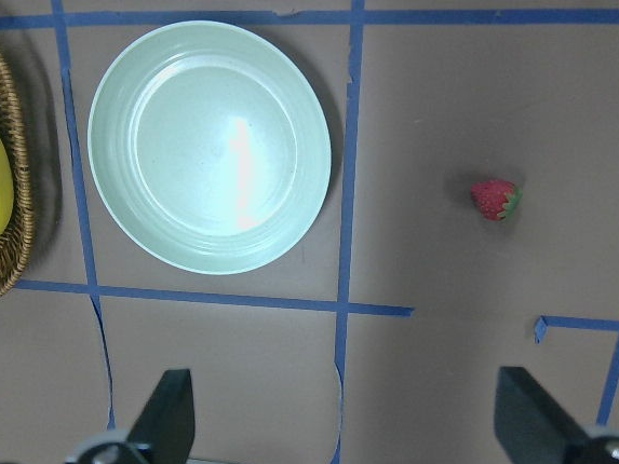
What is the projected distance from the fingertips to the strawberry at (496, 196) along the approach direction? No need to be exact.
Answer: 9 inches
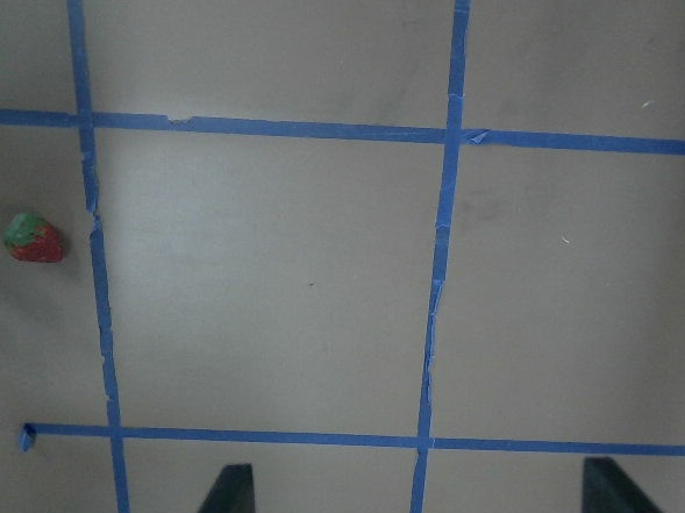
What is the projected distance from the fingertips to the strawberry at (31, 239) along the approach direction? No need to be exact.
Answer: 8 inches
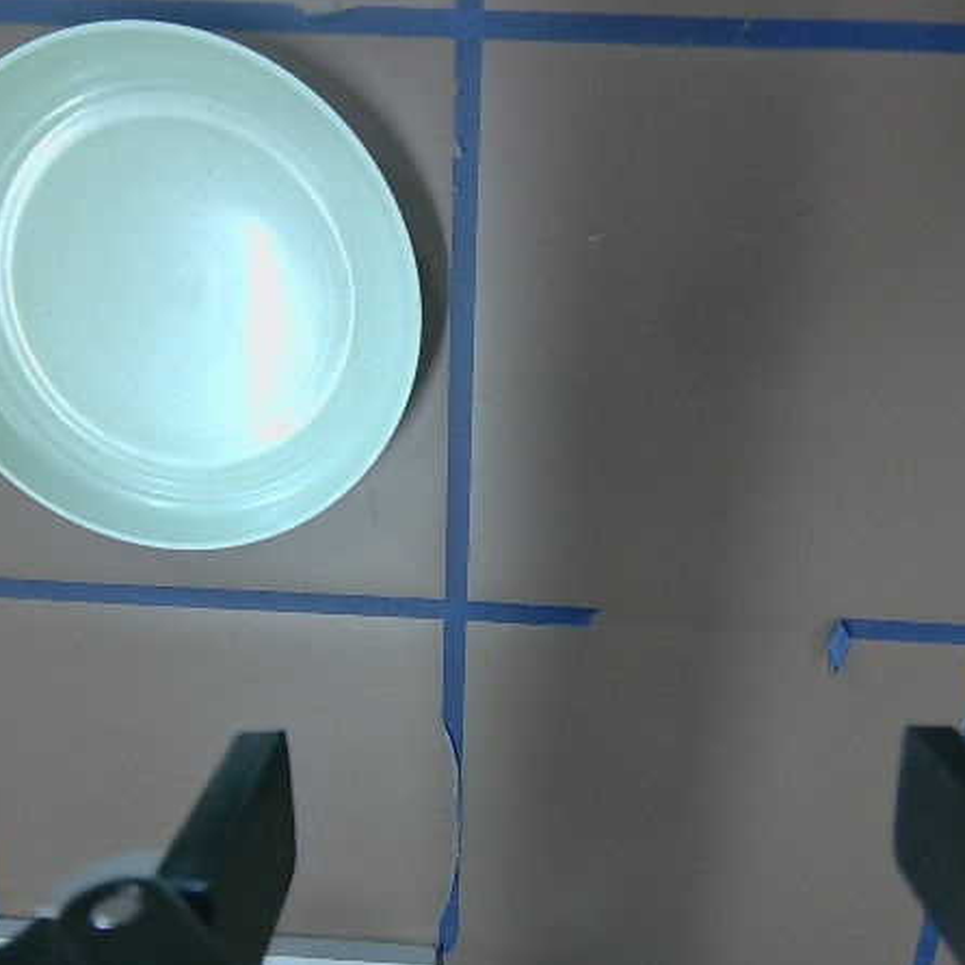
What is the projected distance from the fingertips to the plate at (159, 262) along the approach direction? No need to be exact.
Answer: 10 inches
